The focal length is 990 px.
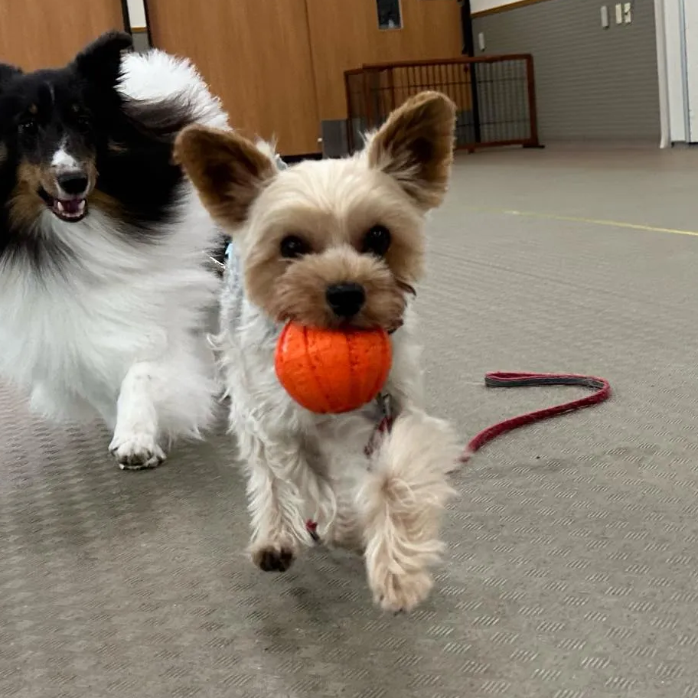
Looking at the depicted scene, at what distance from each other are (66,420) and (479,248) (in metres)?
2.23

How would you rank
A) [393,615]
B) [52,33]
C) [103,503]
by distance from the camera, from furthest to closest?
1. [52,33]
2. [103,503]
3. [393,615]

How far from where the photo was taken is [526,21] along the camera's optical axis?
991 centimetres

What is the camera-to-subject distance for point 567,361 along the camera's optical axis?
7.25ft

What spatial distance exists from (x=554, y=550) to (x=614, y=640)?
237 millimetres

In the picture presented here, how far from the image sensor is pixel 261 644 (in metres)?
1.15

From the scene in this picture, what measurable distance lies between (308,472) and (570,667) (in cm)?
44

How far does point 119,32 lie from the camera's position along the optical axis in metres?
2.03

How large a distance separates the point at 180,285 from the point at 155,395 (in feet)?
0.99

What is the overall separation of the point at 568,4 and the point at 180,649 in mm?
9051

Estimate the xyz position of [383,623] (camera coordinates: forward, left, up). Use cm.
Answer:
(119, -4, -33)

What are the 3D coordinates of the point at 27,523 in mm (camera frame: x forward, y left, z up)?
(1599, 531, -288)

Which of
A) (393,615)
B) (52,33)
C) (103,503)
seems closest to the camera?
(393,615)

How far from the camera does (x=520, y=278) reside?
10.5ft

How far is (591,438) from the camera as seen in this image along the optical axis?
1741 millimetres

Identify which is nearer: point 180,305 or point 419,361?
point 419,361

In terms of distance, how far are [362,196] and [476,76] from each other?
9.88 metres

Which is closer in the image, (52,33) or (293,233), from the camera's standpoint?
(293,233)

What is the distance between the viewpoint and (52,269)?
197 cm

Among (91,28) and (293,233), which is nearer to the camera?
(293,233)

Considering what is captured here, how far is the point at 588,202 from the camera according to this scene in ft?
16.4

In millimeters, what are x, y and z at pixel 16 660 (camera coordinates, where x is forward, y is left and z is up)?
(1154, 397, -372)

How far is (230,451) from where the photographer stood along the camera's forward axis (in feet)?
6.29
